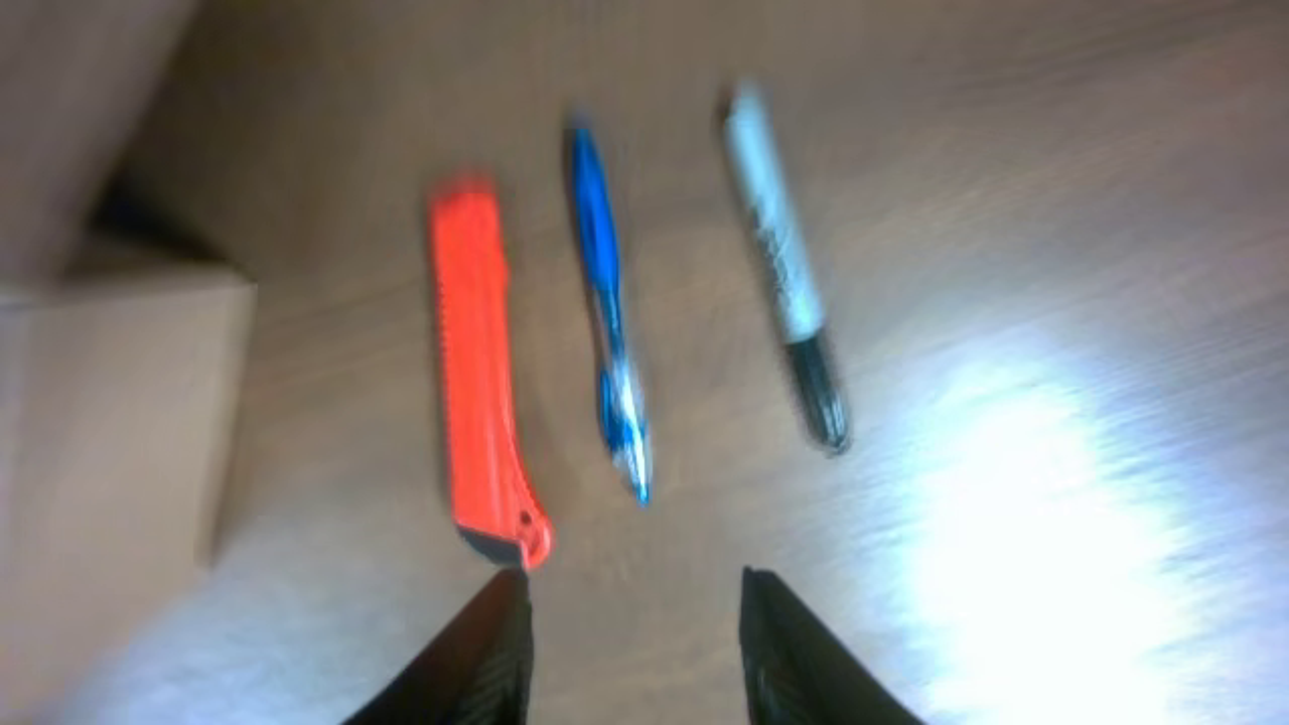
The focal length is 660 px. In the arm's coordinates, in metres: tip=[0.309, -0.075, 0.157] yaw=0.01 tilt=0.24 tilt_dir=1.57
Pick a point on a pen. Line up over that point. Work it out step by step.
Pen: pixel (611, 303)
Going straight down, the gripper lands at: (639, 372)
Gap right in the image ≈ -0.011 m
Gap up in the image ≈ 0.028 m
Image right, in the arm's axes = (cos(yaw), sin(yaw)) = (cos(0.01), sin(0.01)) = (1.000, 0.010)
Image up, in the arm's axes = (-sin(yaw), cos(yaw)) = (-0.010, 1.000)
Move = gap right · image right + gap up · image up = -0.011 · (1.000, 0.010) + 0.028 · (-0.010, 1.000) = (-0.011, 0.028) m
Goal = tip + move = (0.309, -0.075) + (-0.011, 0.028) = (0.298, -0.047) m
Length of the move = √((-0.011)² + 0.028²) = 0.030 m
Lined up before the move (within 0.02 m)? 0.030 ≥ 0.02, so no
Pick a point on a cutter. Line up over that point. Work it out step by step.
Cutter: pixel (480, 383)
Going straight down, the gripper lands at: (639, 372)
Gap right in the image ≈ -0.060 m
Gap up in the image ≈ -0.002 m
Image right, in the arm's axes = (cos(yaw), sin(yaw)) = (cos(0.01), sin(0.01)) = (1.000, 0.010)
Image up, in the arm's axes = (-sin(yaw), cos(yaw)) = (-0.010, 1.000)
Move = gap right · image right + gap up · image up = -0.060 · (1.000, 0.010) + (-0.002) · (-0.010, 1.000) = (-0.060, -0.003) m
Goal = tip + move = (0.309, -0.075) + (-0.060, -0.003) = (0.249, -0.078) m
Length of the move = √((-0.060)² + (-0.003)²) = 0.060 m
Lined up before the move (within 0.02 m)? 0.060 ≥ 0.02, so no
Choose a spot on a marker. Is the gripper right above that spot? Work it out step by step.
Marker: pixel (784, 262)
Going straight down, the gripper lands at: (639, 372)
Gap right in the image ≈ 0.052 m
Gap up in the image ≈ 0.043 m
Image right, in the arm's axes = (cos(yaw), sin(yaw)) = (cos(0.01), sin(0.01)) = (1.000, 0.010)
Image up, in the arm's axes = (-sin(yaw), cos(yaw)) = (-0.010, 1.000)
Move = gap right · image right + gap up · image up = 0.052 · (1.000, 0.010) + 0.043 · (-0.010, 1.000) = (0.052, 0.044) m
Goal = tip + move = (0.309, -0.075) + (0.052, 0.044) = (0.361, -0.031) m
Length of the move = √(0.052² + 0.044²) = 0.068 m
Lined up (within 0.02 m)? 0.068 ≥ 0.02, so no
